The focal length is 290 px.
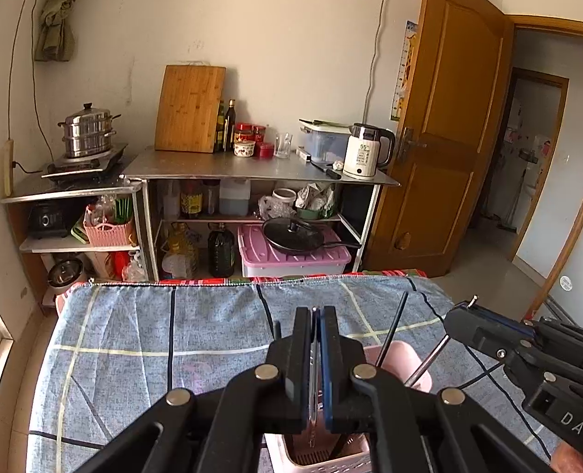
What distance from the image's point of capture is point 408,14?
1.246 metres

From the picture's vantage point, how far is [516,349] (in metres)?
0.100

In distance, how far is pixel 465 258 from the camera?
7.324 feet

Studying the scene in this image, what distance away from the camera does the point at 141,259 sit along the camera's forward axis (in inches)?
44.36

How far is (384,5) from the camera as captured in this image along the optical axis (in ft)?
3.926

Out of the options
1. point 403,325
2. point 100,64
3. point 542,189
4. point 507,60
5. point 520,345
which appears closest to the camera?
point 520,345

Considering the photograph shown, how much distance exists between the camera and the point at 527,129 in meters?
2.580

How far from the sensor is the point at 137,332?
0.390 meters

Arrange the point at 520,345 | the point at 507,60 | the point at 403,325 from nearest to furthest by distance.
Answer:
the point at 520,345, the point at 403,325, the point at 507,60

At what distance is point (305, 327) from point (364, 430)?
4.7 cm

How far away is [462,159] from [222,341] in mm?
1647

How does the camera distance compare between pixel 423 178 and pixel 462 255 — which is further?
pixel 462 255

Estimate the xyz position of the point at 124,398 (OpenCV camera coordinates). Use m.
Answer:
(-0.226, 0.210, 0.286)

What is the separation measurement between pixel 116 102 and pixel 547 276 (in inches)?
142.49

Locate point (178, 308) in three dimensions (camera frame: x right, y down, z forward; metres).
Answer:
(-0.194, 0.121, 0.450)

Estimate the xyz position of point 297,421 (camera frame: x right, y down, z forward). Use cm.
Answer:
(0.1, 5.0, 6.6)

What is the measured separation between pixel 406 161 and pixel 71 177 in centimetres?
155.5

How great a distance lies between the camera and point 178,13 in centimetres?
101.4

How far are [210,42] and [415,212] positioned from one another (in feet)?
4.774

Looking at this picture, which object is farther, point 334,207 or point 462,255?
point 462,255

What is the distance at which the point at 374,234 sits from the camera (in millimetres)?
1538

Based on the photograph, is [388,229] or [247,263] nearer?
[247,263]

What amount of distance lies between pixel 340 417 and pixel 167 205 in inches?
56.84
